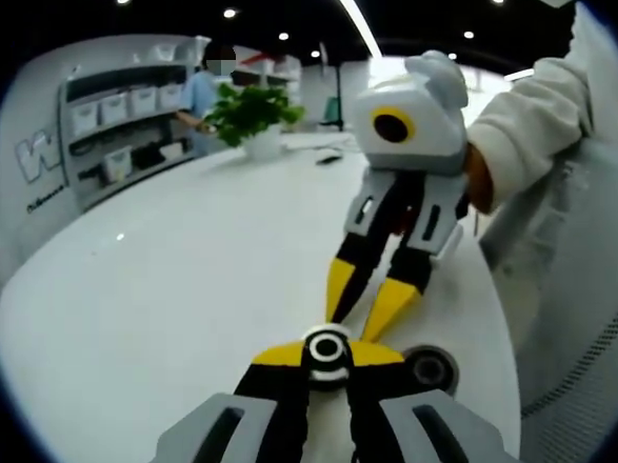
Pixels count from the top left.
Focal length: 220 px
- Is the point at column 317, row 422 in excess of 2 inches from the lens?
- yes
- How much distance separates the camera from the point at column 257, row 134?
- 27.5 inches
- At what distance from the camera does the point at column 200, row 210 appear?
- 15.0 inches
